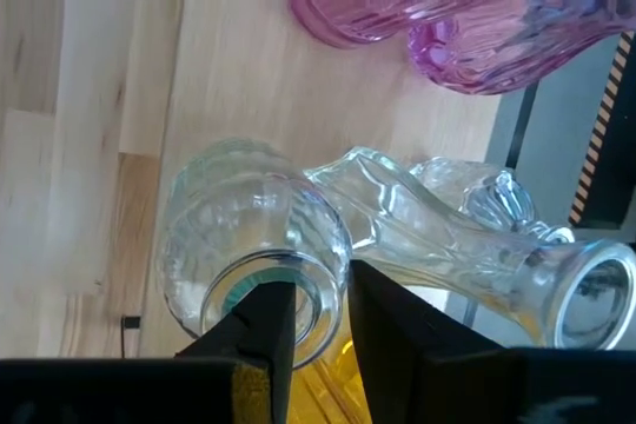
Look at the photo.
In the picture from the camera on the wrist, what's the up/down difference between the pink vase at (484, 52) and the gripper's direction line? A rough figure will do.

up 0.06 m

What's the distance between the gripper's fingertips and the vase lip at (602, 252)? A rough figure will do.

0.07 m

Would the gripper still be short of the pink vase at (484, 52) after advancing 0.044 m in the direction it points?

yes

How far must I translate sideways so my jaws align with the pink vase at (484, 52)? A rough figure will do.

right 0.08 m

